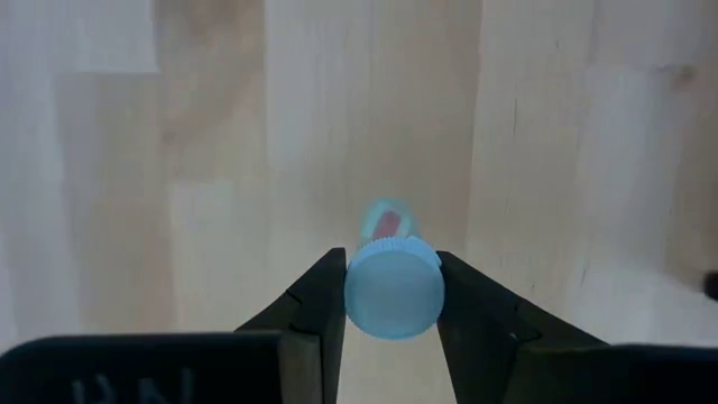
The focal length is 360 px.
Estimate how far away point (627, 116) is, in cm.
15.9
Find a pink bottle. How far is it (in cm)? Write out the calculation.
Pixel: (392, 282)
Edges: (347, 265), (441, 273)
Apparent span = √((441 − 347)² + (273 − 265)²) = 94 px
Real span ≈ 2.3 cm
Distance from the camera = focal length × real span ÷ apparent span = 360 × 2.3 ÷ 94 = 8.8 cm
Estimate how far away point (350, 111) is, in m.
0.16
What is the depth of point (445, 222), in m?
0.17
